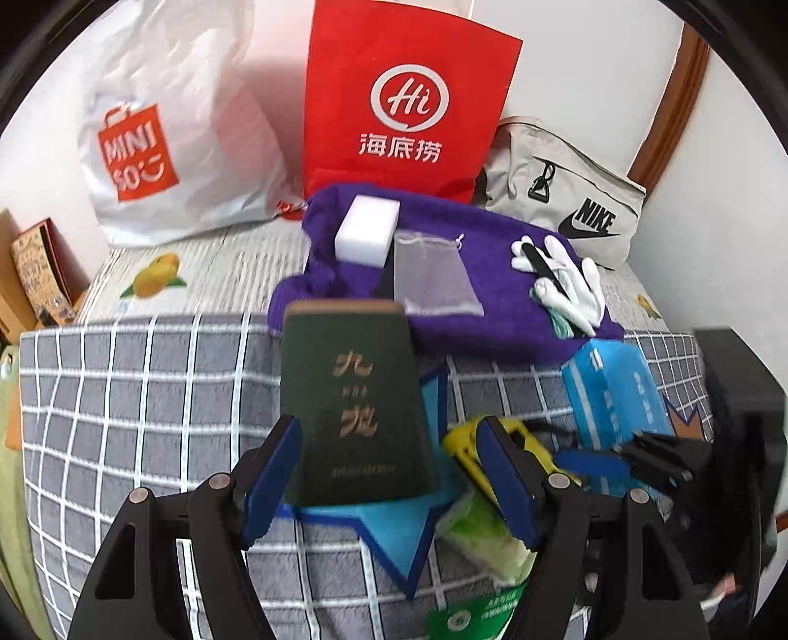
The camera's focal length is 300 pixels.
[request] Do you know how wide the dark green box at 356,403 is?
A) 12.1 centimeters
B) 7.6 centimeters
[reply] B)
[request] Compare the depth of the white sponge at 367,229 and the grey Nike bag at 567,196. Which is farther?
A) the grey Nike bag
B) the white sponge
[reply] A)
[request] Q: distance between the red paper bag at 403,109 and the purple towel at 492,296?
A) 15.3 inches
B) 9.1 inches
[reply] B)
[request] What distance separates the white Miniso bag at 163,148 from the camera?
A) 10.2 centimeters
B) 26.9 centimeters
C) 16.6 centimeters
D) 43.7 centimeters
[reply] C)
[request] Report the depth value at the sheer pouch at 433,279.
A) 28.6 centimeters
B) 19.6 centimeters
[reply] A)
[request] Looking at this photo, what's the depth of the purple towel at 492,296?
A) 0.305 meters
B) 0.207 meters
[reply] A)
